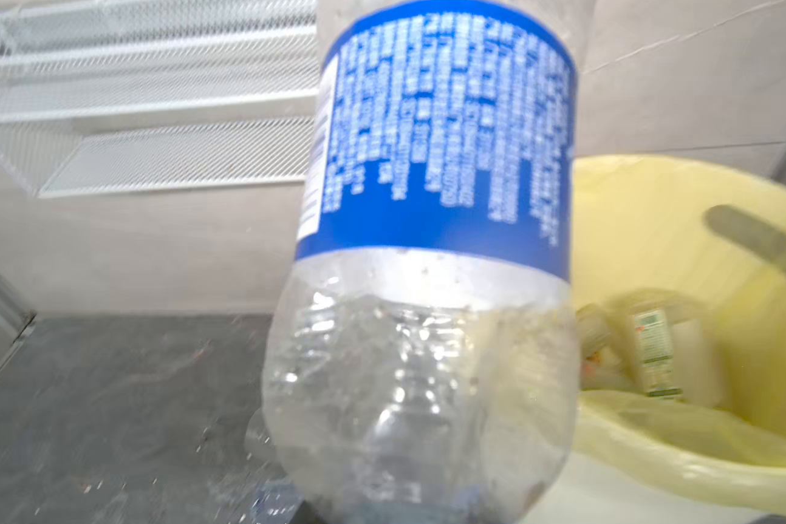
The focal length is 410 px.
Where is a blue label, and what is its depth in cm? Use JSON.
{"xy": [443, 149], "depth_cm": 6.9}
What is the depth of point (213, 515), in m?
0.48
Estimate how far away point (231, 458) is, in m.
0.53
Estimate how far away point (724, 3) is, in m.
0.39
